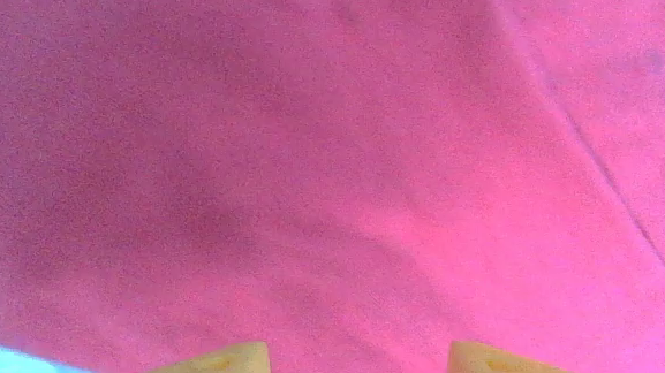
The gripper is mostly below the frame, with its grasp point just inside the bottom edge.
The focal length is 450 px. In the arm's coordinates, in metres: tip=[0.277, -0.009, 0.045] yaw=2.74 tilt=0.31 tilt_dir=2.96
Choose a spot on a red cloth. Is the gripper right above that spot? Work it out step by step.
Red cloth: at (346, 150)
Spot straight below the gripper: (320, 279)
Gap right in the image ≈ 0.008 m
Gap up in the image ≈ 0.036 m
Image right, in the arm's axes = (cos(yaw), sin(yaw)) = (cos(2.74), sin(2.74)) = (-0.920, 0.391)
Image up, in the arm's axes = (-sin(yaw), cos(yaw)) = (-0.391, -0.920)
Move = gap right × image right + gap up × image up = 0.008 × (-0.920, 0.391) + 0.036 × (-0.391, -0.920) = (-0.021, -0.030) m
Goal = tip + move = (0.277, -0.009) + (-0.021, -0.030) = (0.256, -0.039) m
Length of the move = √((-0.021)² + (-0.030)²) = 0.037 m
Lined up (within 0.02 m)? 0.037 ≥ 0.02, so no
